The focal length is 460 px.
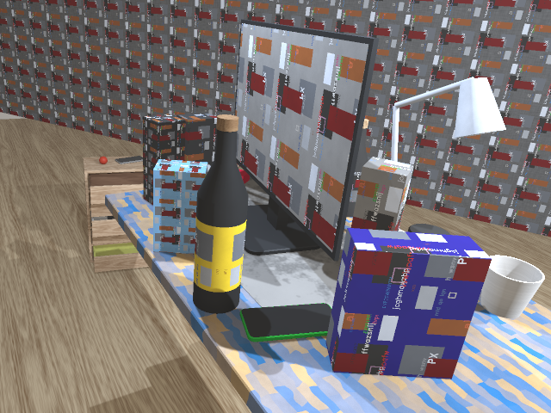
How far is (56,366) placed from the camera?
1.618 meters

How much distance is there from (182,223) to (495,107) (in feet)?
1.860

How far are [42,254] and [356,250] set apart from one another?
2192 mm

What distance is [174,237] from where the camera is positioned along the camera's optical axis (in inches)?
33.55

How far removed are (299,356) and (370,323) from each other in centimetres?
11.7

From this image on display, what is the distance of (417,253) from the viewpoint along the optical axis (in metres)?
0.558

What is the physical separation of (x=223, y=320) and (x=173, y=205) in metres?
0.244

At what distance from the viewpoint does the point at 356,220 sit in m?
0.835

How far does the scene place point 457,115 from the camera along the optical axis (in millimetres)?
795

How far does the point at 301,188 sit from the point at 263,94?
25.7cm

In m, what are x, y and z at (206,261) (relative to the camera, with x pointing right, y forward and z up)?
(-0.103, 0.677, -0.082)

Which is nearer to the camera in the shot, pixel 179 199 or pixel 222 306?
pixel 222 306

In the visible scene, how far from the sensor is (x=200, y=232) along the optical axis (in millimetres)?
668

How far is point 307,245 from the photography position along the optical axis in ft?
3.063

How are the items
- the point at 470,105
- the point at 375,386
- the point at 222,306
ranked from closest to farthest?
the point at 375,386 < the point at 222,306 < the point at 470,105

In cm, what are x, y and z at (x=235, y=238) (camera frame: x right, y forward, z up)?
(-5.9, 66.9, -4.7)

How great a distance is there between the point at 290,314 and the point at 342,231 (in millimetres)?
154

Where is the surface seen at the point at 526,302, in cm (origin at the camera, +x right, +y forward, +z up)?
(40.9, 77.9, -15.7)

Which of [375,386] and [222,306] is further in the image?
[222,306]

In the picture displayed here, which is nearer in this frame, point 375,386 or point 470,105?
point 375,386

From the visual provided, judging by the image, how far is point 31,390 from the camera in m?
1.509

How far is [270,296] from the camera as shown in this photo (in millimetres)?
770

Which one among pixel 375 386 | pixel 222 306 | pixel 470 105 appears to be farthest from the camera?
pixel 470 105
